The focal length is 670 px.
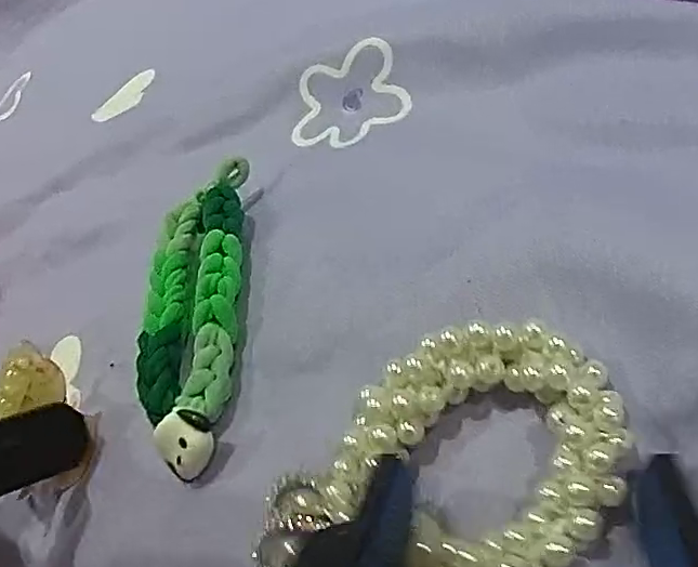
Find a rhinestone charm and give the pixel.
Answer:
[290,529]

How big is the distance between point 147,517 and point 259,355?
0.053 meters

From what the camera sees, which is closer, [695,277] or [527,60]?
[695,277]

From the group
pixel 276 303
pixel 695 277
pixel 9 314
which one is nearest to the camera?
pixel 695 277

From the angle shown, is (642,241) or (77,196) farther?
(77,196)

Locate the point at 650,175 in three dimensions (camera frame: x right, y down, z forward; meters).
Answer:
(0.069, -0.026, 0.143)

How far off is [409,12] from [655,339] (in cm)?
16.3

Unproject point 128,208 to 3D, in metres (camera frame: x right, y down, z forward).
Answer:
(-0.086, -0.029, 0.247)

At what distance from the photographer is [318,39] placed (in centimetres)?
24.6

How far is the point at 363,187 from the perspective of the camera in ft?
0.628

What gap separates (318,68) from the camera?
230 millimetres

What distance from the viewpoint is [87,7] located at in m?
0.385

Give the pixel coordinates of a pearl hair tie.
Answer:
[506, 426]

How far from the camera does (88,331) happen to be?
0.219 m

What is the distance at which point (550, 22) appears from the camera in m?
0.192

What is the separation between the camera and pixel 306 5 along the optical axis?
27.4cm

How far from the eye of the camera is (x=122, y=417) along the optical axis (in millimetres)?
188

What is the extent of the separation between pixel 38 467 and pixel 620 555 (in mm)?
147

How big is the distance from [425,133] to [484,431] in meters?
0.097
